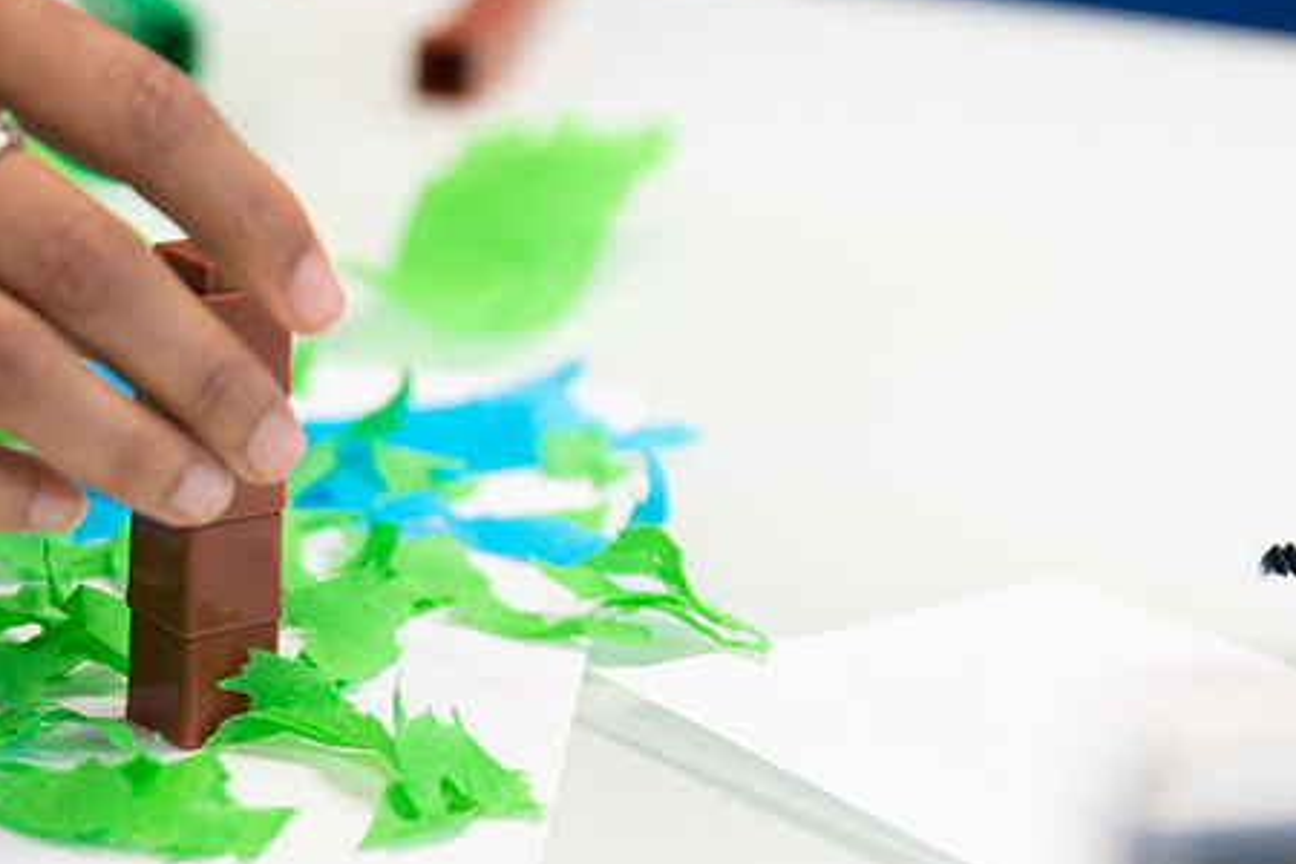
Question: Please tell me how long the brown toy brick tower is.
Answer: 0.078 m

Question: Q: distance between the white paper scrap at (x=986, y=724) and the brown toy brick tower at (x=208, y=563)?
Answer: 0.142 m

Question: Need depth of the brown toy brick tower from the camera.
Answer: 0.610 m

